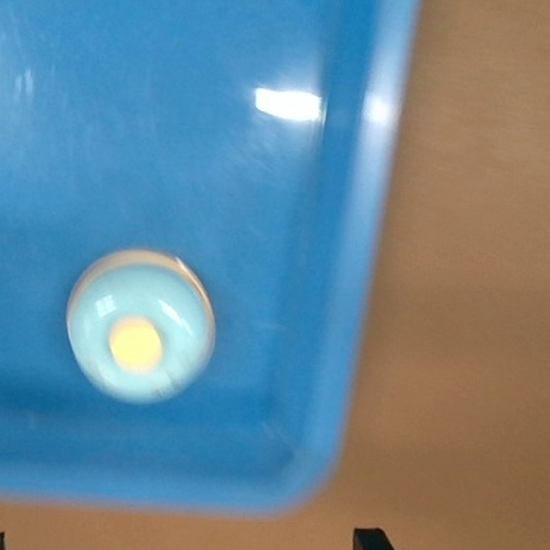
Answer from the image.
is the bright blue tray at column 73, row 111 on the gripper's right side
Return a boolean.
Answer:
false
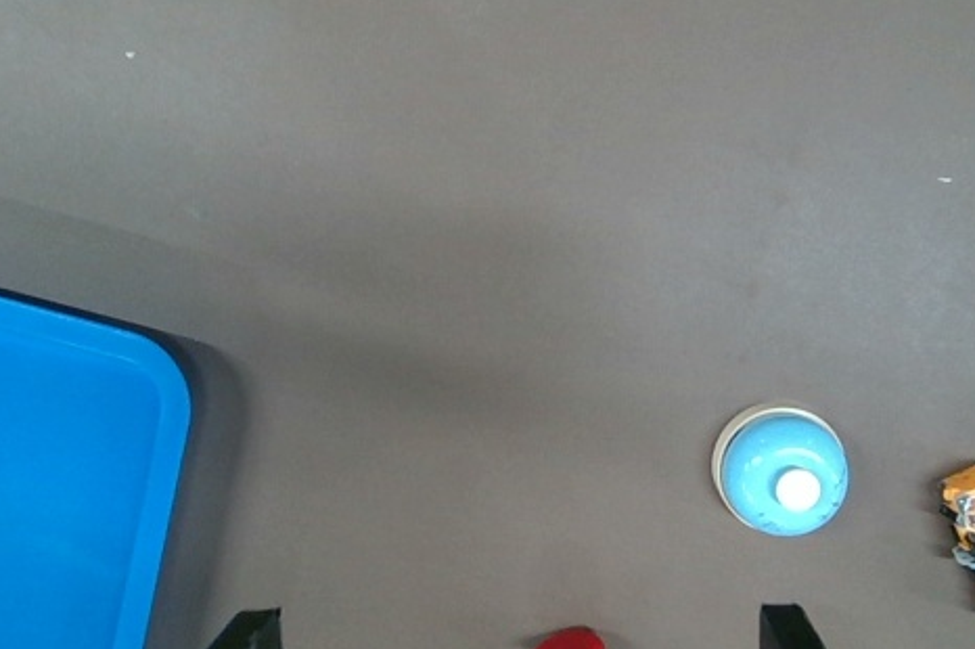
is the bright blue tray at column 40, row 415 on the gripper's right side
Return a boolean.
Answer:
false
